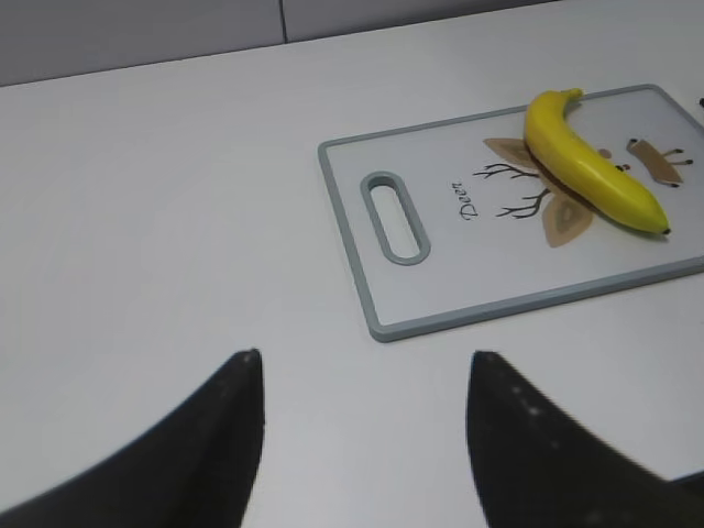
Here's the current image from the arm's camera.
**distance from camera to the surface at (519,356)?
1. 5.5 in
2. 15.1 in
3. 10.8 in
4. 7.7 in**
2

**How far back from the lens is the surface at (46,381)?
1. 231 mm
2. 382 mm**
2

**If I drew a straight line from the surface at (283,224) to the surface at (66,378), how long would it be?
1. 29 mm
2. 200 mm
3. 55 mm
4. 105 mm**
2

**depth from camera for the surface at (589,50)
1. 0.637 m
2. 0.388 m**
1

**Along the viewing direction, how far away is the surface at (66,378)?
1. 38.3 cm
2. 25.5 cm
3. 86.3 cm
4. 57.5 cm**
1

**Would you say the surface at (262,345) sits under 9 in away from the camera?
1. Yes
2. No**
2

